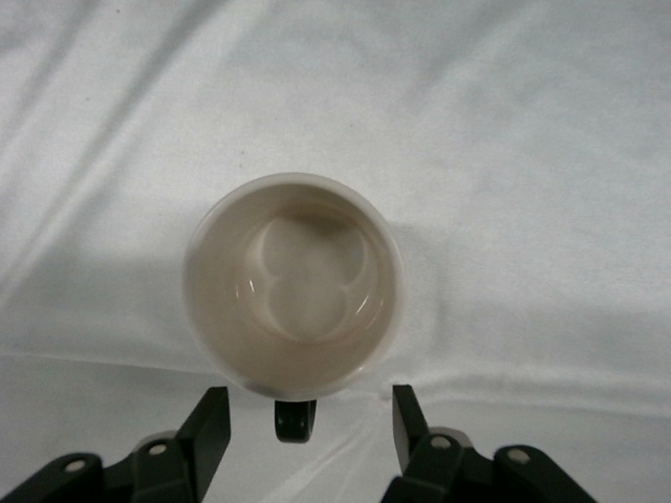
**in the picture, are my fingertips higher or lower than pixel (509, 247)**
lower

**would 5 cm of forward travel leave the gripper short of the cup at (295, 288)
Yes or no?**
yes

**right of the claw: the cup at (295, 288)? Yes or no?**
no

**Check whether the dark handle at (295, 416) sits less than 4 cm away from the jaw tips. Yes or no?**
yes

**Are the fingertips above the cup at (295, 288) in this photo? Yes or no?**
no

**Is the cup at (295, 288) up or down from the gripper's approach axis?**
up

